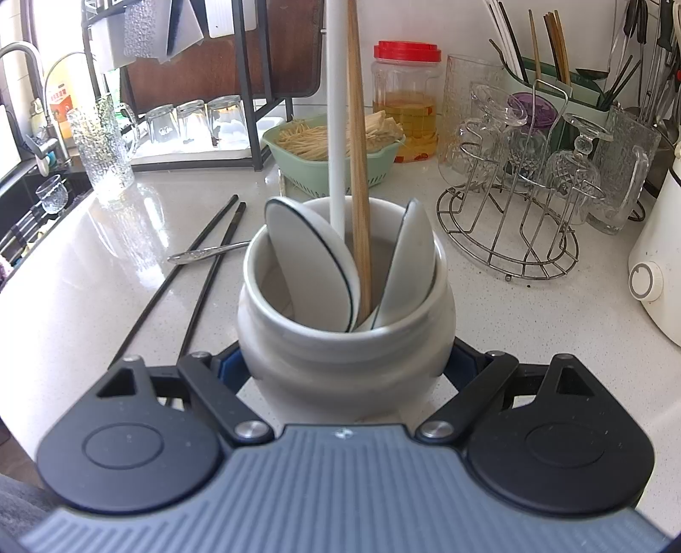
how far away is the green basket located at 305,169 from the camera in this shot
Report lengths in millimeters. 293 millimeters
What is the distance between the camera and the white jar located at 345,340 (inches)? 3 inches
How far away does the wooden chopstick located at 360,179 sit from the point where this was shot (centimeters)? 10 centimeters
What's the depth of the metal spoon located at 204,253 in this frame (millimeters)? 278 millimeters
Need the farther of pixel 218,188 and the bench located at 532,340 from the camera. pixel 218,188
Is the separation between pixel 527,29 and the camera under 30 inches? yes
